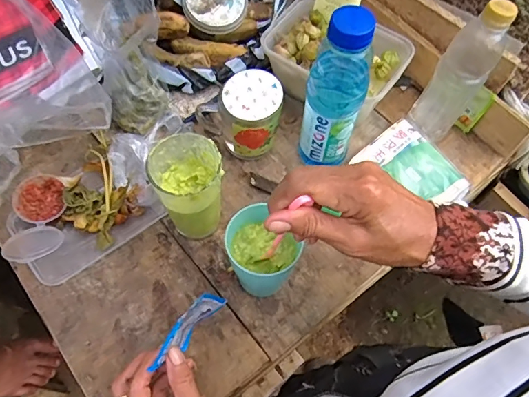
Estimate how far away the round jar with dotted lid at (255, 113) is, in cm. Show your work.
Edge pixels: (251, 69), (251, 158)
True size ≈ 10.7 cm
Size in the image = 158 - 69 = 89 px
Focal length ≈ 430 px
Depth = focal length · true size / size in the image = 430 · 10.7 / 89 = 51.7 cm
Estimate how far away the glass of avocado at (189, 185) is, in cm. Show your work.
Edge pixels: (188, 132), (188, 238)
True size ≈ 11.1 cm
Size in the image = 238 - 132 = 106 px
Depth = focal length · true size / size in the image = 430 · 11.1 / 106 = 45.0 cm
